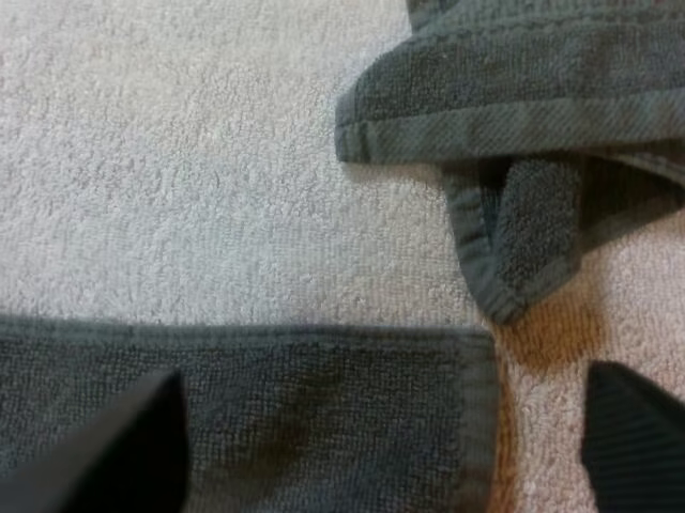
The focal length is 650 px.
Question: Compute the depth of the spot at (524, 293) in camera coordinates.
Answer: About 22.3 centimeters.

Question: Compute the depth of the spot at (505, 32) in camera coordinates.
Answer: About 23.9 centimeters.

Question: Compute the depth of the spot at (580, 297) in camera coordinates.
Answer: About 23.5 centimeters.

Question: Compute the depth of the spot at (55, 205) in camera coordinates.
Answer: About 24.7 centimeters.

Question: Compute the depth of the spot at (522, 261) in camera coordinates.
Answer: About 22.4 centimeters.

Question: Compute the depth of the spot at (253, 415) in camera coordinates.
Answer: About 22.3 centimeters.

